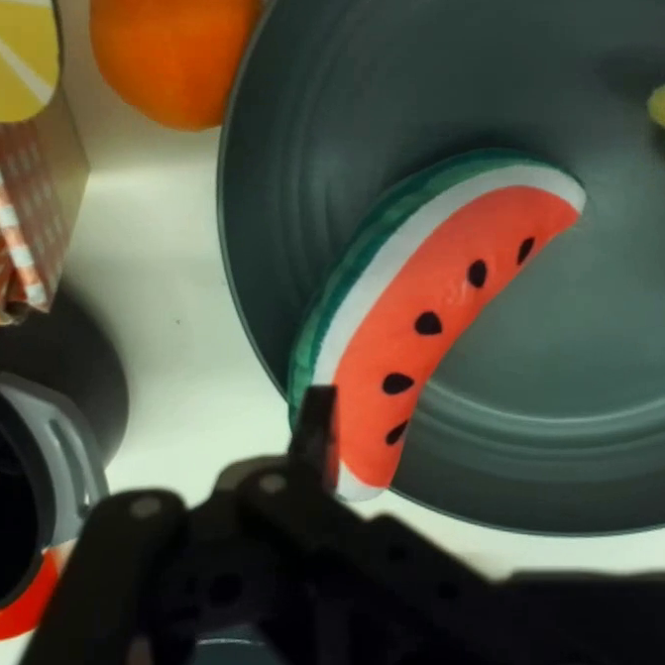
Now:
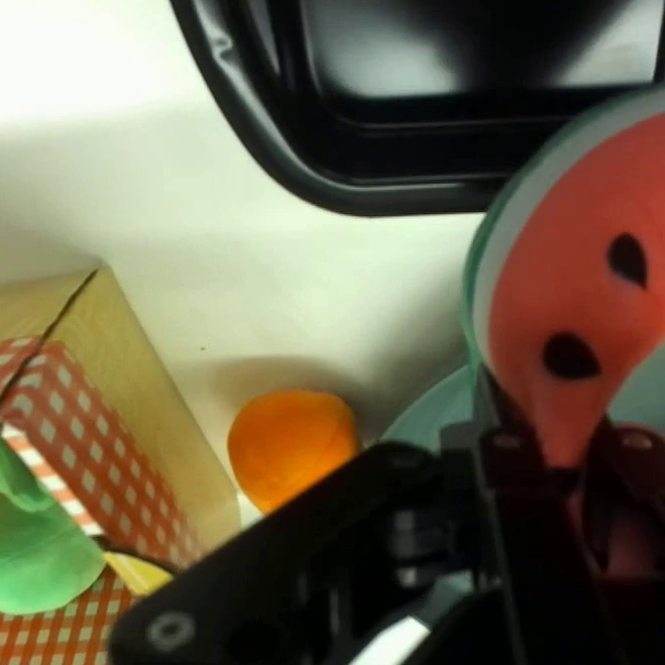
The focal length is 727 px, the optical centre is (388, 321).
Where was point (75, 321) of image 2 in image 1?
out of view
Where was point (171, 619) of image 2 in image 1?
on the gripper
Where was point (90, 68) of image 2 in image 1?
out of view
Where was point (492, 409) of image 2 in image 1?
on the gripper
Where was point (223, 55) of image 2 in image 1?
out of view
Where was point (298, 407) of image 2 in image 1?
out of view
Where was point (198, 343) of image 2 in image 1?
out of view
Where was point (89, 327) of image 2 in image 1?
out of view
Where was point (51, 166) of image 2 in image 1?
out of view
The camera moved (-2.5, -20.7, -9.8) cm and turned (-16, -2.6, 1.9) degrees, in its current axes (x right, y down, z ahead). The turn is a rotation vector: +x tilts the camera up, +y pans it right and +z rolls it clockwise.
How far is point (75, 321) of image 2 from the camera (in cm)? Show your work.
Same point in image 1: out of view, so can't triangulate
Depth by eye ≈ 22.9 cm
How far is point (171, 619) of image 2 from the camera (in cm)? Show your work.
Same point in image 1: it moves with the camera, so can't triangulate
Depth by eye ≈ 8.7 cm
